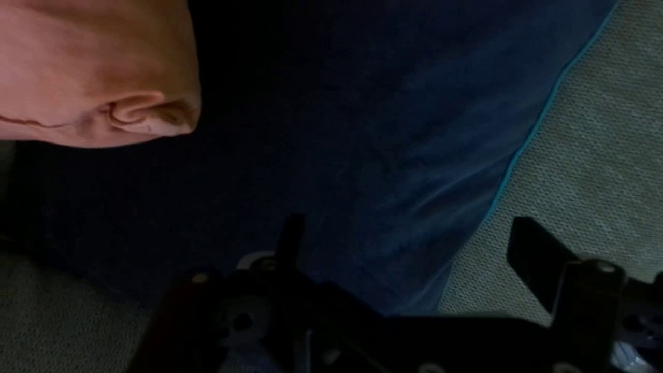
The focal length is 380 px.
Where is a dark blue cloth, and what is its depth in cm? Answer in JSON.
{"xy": [374, 97], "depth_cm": 20.5}
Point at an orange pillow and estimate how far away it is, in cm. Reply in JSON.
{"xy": [100, 91], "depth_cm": 14.1}
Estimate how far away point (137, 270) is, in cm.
25.5
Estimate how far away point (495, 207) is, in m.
0.289
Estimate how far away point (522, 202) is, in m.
0.283
